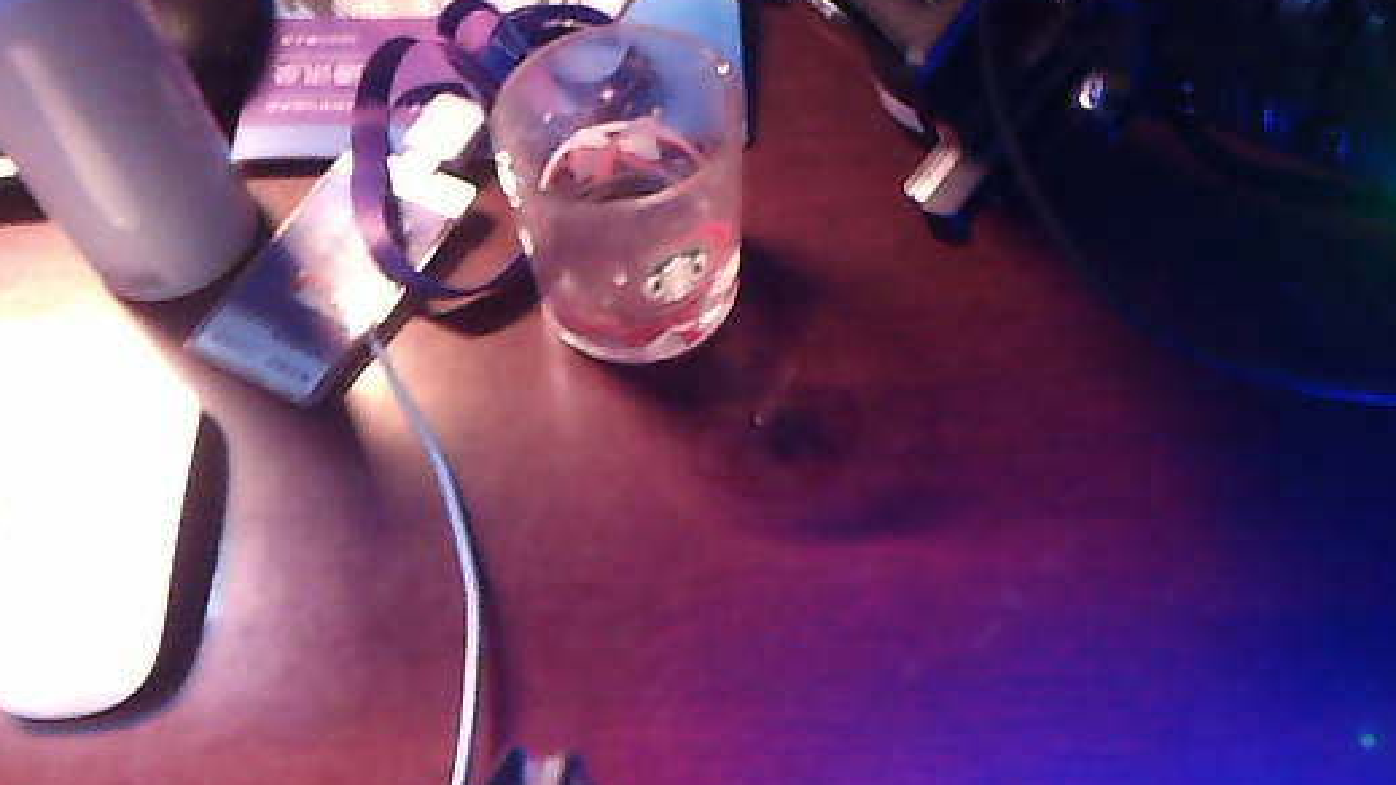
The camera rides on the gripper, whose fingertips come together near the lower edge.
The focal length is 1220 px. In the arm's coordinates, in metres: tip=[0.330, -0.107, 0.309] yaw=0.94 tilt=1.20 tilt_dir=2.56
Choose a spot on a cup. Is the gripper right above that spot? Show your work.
Cup: pixel (622, 189)
Spot straight below the gripper: below the picture
Gap right in the picture ~ -0.023 m
Gap up in the picture ~ 0.228 m
Picture right, in the arm's axes = (cos(yaw), sin(yaw)) = (cos(0.94), sin(0.94)) = (0.590, 0.808)
Picture up, in the arm's axes = (-sin(yaw), cos(yaw)) = (-0.808, 0.590)
Move = gap right * picture right + gap up * picture up = -0.023 * (0.590, 0.808) + 0.228 * (-0.808, 0.590) = (-0.198, 0.116) m
Goal = tip + move = (0.330, -0.107) + (-0.198, 0.116) = (0.132, 0.009) m
Distance to move = sqrt((-0.198)**2 + 0.116**2) = 0.229 m
Lined up (within 0.02 m)? 0.229 >= 0.02, so no
